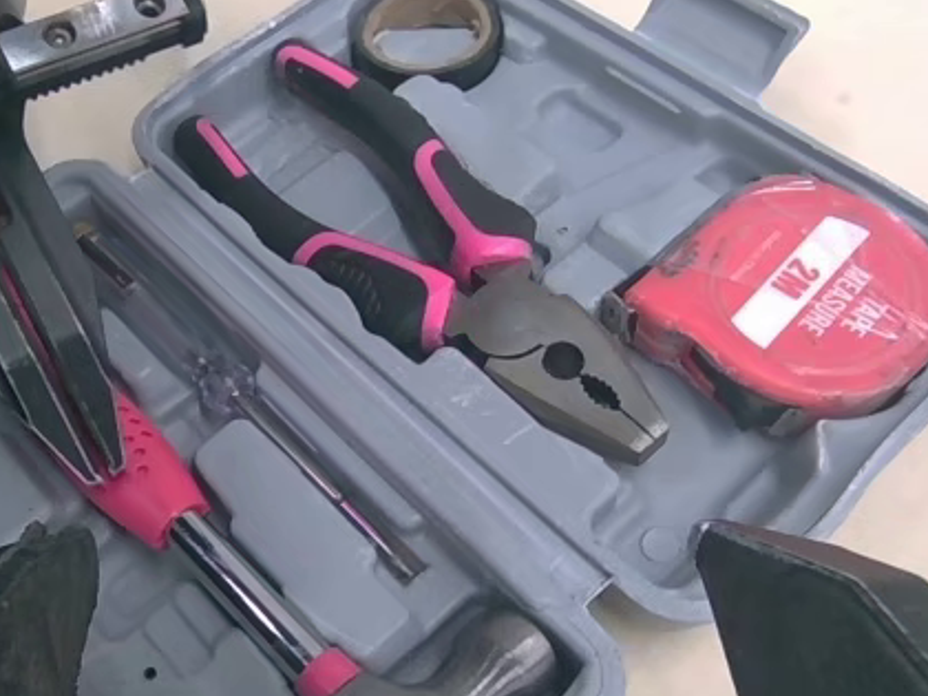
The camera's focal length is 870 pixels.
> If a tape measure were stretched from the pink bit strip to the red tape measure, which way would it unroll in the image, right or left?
right
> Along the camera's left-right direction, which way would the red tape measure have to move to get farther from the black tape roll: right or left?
right
